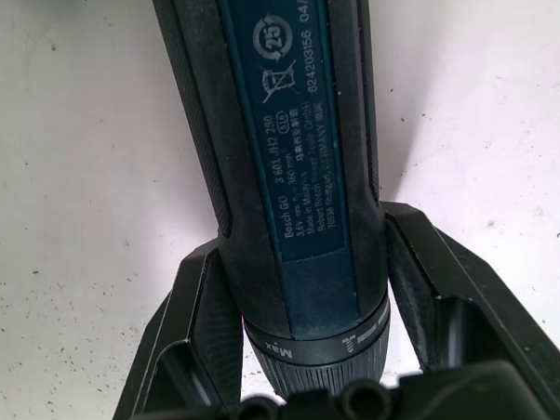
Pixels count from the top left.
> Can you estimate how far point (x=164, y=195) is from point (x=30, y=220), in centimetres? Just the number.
4.0
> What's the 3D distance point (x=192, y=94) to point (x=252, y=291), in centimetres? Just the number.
4.2
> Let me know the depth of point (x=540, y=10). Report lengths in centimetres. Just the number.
8.1
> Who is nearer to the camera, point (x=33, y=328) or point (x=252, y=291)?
point (x=252, y=291)
